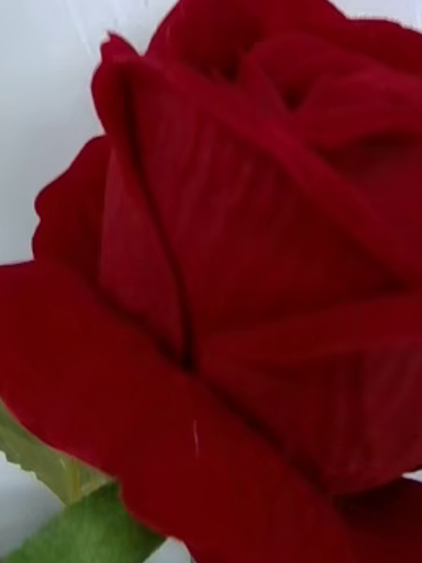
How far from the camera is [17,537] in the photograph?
6.02 inches

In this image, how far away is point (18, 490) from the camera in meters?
0.150

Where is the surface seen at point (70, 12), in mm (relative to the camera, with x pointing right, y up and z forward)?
(-28, 53, 121)

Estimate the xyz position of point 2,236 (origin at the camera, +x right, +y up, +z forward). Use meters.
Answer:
(-0.044, 0.010, 0.135)

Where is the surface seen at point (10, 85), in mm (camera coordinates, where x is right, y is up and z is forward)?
(-41, 40, 127)

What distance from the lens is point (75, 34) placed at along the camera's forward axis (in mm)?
122

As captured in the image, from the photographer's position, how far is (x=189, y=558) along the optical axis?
14.6 centimetres

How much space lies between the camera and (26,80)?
0.413 feet

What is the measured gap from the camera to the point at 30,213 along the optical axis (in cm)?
13.3

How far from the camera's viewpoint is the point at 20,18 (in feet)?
0.403

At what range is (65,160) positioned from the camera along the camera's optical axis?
12.9cm

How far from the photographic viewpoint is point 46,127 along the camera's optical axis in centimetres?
12.8
